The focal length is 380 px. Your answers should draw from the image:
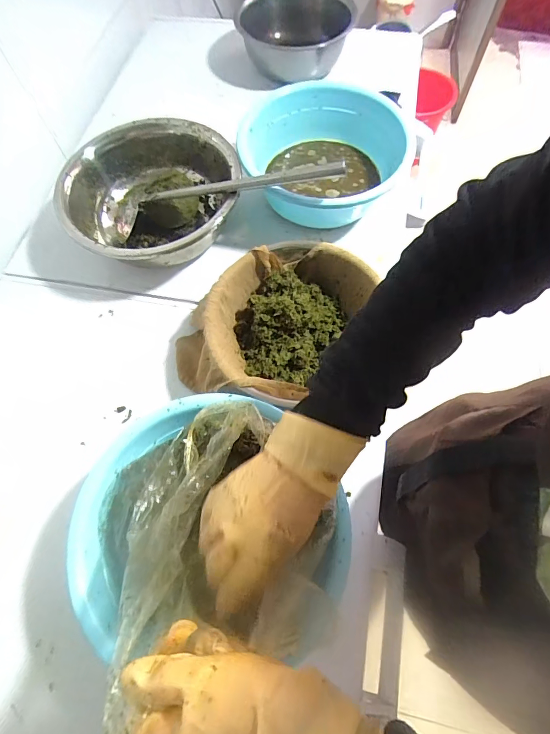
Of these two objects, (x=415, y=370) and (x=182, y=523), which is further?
(x=182, y=523)

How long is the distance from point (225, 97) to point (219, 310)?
0.81m

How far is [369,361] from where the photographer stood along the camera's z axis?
368 mm

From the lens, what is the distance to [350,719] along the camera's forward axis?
265 mm

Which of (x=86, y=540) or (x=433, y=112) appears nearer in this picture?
(x=86, y=540)

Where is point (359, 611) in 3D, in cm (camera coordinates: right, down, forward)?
(12.2, 35.1, 55.3)

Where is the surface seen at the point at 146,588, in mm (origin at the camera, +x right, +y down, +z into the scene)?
(-123, 213, 369)

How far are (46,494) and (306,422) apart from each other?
49.5cm

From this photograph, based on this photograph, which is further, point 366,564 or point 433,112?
point 433,112

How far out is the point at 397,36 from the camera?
1.09 m

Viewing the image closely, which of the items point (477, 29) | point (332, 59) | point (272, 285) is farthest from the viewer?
point (477, 29)

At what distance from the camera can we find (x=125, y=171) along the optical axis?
32.23 inches

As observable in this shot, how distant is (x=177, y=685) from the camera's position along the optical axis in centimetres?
26.9

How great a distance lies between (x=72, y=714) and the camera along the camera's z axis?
0.49 meters

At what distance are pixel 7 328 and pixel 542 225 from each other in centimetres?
87.1

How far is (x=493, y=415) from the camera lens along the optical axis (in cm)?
44.5

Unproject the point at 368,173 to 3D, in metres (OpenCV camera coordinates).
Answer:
(0.210, -0.435, 0.864)

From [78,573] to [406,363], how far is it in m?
0.45

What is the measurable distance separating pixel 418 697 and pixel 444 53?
2.89m

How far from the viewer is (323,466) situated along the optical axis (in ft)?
1.17

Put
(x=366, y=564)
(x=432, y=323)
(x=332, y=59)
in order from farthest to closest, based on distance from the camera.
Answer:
(x=332, y=59) → (x=366, y=564) → (x=432, y=323)

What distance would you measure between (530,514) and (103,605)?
1.534 ft

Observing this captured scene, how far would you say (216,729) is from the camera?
25.5 cm
